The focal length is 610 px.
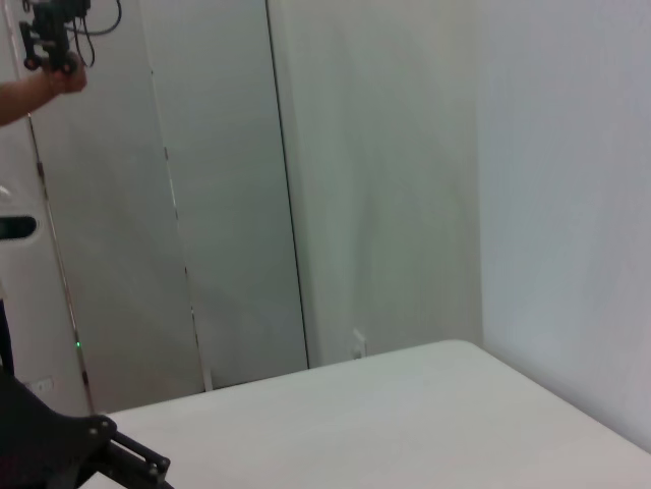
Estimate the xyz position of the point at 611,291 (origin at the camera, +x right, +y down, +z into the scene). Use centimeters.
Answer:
(26.1, 4.2, 58.0)

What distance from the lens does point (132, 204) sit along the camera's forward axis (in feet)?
5.360

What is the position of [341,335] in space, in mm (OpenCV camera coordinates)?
(22, 210, 1449)

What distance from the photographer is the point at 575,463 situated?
553 millimetres

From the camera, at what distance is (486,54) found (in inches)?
27.21

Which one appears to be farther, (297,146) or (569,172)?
(297,146)

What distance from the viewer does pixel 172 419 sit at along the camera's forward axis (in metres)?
0.676

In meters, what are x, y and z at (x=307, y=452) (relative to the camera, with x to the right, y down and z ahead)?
(-0.023, 0.198, 0.594)

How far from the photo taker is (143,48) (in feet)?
5.100

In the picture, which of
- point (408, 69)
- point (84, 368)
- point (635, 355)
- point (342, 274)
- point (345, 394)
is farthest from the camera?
point (84, 368)

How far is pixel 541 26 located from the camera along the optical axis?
23.66 inches

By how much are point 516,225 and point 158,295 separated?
1.222 metres

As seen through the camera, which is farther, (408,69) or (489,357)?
(408,69)

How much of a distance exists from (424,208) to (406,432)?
18.00 inches

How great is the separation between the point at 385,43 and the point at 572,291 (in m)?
0.578

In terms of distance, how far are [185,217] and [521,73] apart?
3.858 feet

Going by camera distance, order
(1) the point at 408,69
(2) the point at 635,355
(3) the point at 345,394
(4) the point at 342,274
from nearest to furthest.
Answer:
(2) the point at 635,355, (3) the point at 345,394, (1) the point at 408,69, (4) the point at 342,274

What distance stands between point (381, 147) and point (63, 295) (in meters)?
1.042

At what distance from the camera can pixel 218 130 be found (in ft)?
5.308

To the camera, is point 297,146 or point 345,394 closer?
point 345,394

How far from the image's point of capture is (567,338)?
2.156 feet

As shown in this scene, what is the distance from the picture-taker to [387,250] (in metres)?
1.151

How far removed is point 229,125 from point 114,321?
62.2 centimetres
